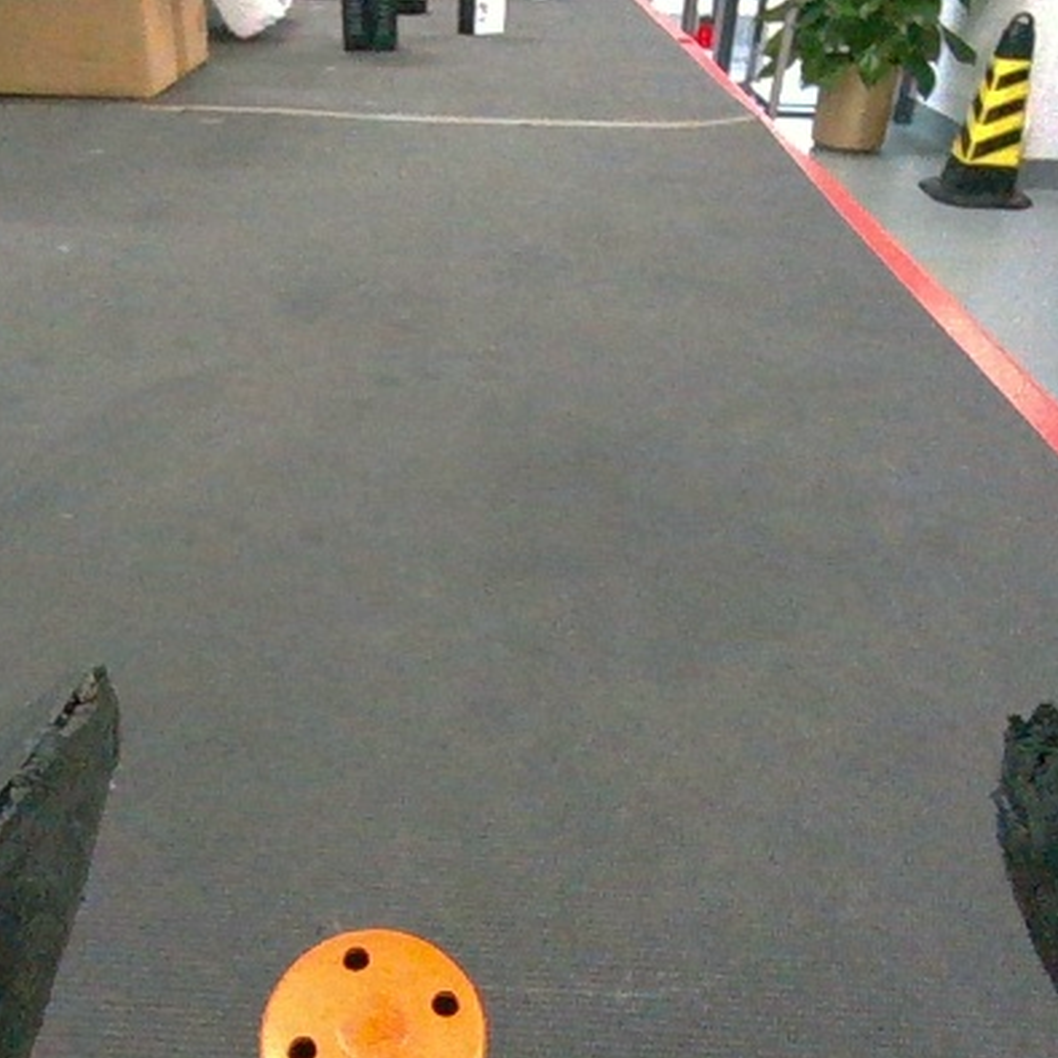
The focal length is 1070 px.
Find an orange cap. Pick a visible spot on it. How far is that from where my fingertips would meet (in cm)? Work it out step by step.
Where the fingertips would meet: at (507, 731), depth ≈ 10.1 cm
Orange cap: at (373, 1027), depth ≈ 21.7 cm
Forward = object depth - fingertip depth = 21.7 - 10.1 = 11.6 cm
Right of the fingertips ≈ -1.7 cm
Down from the fingertips ≈ 8.7 cm
Total distance = sqrt(forward^2 + right^2 + down^2) = sqrt(11.6^2 + (-1.7)^2 + 8.7^2) = 14.6 cm
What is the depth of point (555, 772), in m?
0.382
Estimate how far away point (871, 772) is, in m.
0.386
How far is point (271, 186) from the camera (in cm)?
102.7
